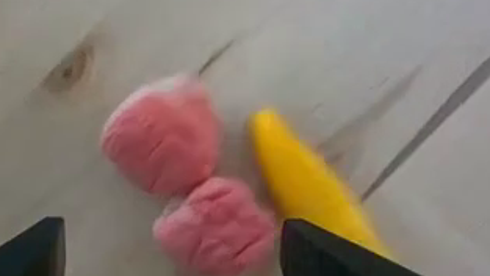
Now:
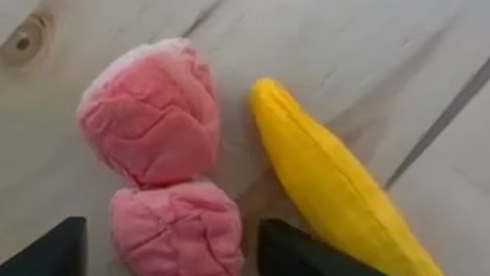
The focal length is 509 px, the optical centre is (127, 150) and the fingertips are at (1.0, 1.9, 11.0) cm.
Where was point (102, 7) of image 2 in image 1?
[133, 45]
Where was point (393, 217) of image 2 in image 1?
[360, 226]
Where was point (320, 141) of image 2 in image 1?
[305, 163]
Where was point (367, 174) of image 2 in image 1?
[343, 191]
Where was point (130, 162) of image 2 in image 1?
[140, 178]
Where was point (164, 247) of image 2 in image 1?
[181, 237]
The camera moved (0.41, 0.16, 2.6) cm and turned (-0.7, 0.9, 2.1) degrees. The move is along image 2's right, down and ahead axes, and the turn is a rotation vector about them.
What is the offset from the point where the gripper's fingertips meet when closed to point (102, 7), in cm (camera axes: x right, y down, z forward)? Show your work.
Match in image 1: (133, 45)
Lens distortion: small
Corrected for the turn = (133, 45) rotated by (0.7, -0.9, -2.1) degrees = (121, 38)
Parallax in y = 38 - 7 = 31 px
Pixels from centre = 38 - 150 = -112 px
Depth = (focal length * move down - pixels from centre * move ahead) / parallax = (509 * 0.16 - (-112) * 2.6) / 31 = (81.44 - (-291.2)) / 31 = 372.64 / 31 = 12.0 cm
Right of the camera = (x - centre x) * depth / focal length = (102 - 127) * 12.0 / 509 = -0.6 cm
Down from the camera = (y - centre y) * depth / focal length = (7 - 150) * 12.0 / 509 = -3.4 cm
Offset = (right, down, depth) - fingertips = (-0.6, -3.4, 12.0) - (1.0, 1.9, 11.0) = (-1.6, -5.3, 1.0) cm
If I closed now, would that point be between the fingertips? no
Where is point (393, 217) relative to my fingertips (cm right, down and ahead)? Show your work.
Match in image 1: (360, 226)
Lens distortion: small
Corrected for the turn = (360, 226) rotated by (0.7, -0.9, -2.1) degrees = (353, 211)
Parallax in x = 353 - 393 = -40 px
Pixels from centre = 353 - 127 = 226 px
Depth = (focal length * move right - pixels from centre * move ahead) / parallax = (509 * 0.41 - 226 * 2.6) / (-40) = (208.69 - 587.6) / (-40) = -378.91 / (-40) = 9.5 cm
Right of the camera = (x - centre x) * depth / focal length = (393 - 127) * 9.5 / 509 = 5.0 cm
Down from the camera = (y - centre y) * depth / focal length = (217 - 150) * 9.5 / 509 = 1.3 cm
Offset = (right, down, depth) - fingertips = (5.0, 1.3, 9.5) - (1.0, 1.9, 11.0) = (4.0, -0.6, -1.5) cm
If I closed now, would that point be between the fingertips? maybe
